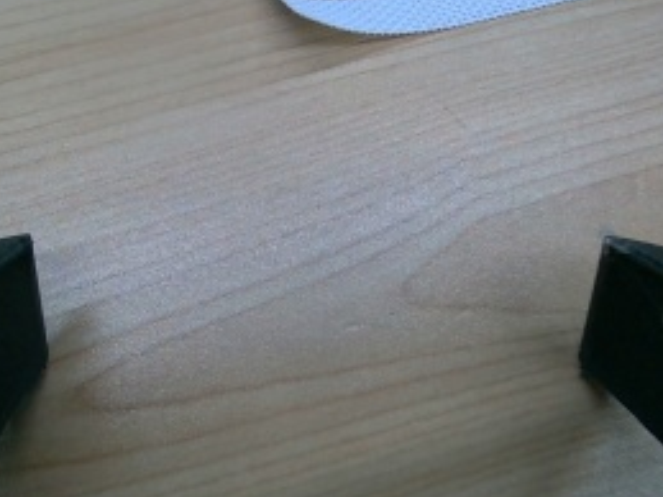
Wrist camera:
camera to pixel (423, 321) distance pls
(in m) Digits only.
0.102

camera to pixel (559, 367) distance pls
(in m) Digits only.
0.102

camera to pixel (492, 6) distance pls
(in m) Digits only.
0.136

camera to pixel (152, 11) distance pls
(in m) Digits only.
0.125

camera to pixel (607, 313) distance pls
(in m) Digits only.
0.086

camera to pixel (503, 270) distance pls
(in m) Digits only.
0.108

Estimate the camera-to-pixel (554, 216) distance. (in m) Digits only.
0.114

